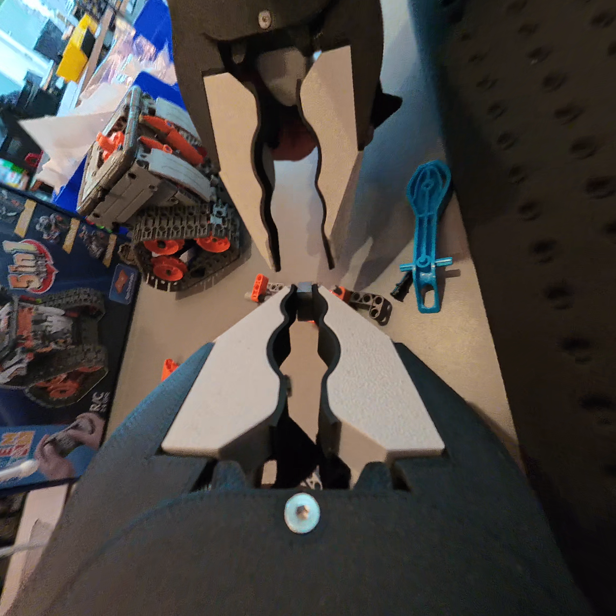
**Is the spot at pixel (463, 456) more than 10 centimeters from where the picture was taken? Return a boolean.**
false

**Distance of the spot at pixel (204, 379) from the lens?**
8.0 centimeters.

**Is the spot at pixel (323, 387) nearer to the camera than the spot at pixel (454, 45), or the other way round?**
It looks like the spot at pixel (323, 387) is nearer.

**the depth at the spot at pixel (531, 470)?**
Close to 11.3 centimeters.

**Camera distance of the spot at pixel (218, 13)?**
Around 12.5 centimeters.

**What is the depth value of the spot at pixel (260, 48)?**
The depth is 14.0 centimeters.

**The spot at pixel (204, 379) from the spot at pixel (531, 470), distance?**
Around 13.3 centimeters, point to point.

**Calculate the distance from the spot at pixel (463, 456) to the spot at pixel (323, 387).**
Close to 3.6 centimeters.

